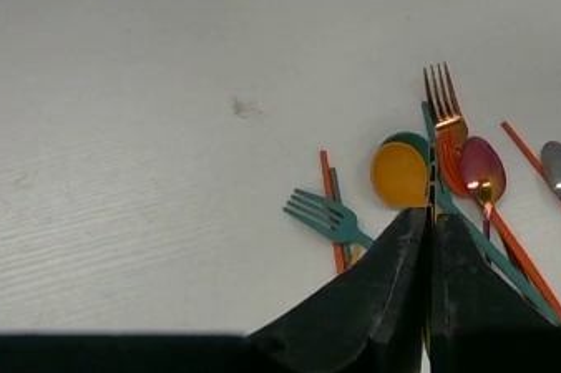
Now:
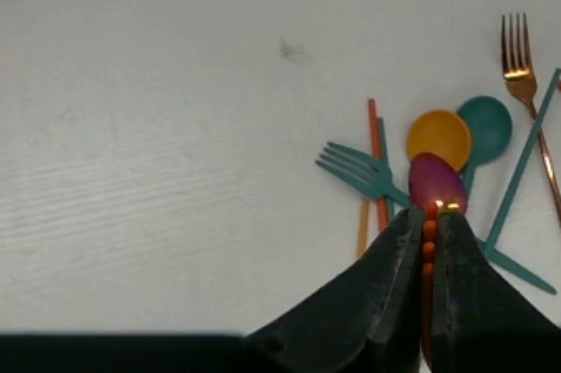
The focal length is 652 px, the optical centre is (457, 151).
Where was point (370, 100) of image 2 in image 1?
[322, 151]
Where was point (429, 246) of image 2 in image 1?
on the gripper
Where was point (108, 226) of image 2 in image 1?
[66, 289]
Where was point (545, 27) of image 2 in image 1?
[490, 72]
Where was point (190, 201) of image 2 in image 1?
[146, 260]
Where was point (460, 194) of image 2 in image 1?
hidden
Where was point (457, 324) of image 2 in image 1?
on the gripper
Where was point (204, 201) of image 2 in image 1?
[161, 259]
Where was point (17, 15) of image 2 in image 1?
out of view
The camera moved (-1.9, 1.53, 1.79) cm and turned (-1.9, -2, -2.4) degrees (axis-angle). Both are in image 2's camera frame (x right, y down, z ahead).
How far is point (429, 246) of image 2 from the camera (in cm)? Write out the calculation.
Match in image 1: it moves with the camera, so can't triangulate
Depth ~ 12.1 cm
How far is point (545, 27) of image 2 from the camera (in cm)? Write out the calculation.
Match in image 1: (490, 72)
Lens distortion: small
With the camera's turn undone = (490, 72) rotated by (1.9, 2, 2.4) degrees = (517, 52)
Disparity in x = 517 - 545 = -28 px
Pixels from centre = 517 - 457 = 60 px
Depth = (focal length * move right - pixels from centre * move ahead) / disparity = (652 * (-1.9) - 60 * 1.79) / (-28) = (-1238.8 - 107.4) / (-28) = -1346.2 / (-28) = 48.1 cm
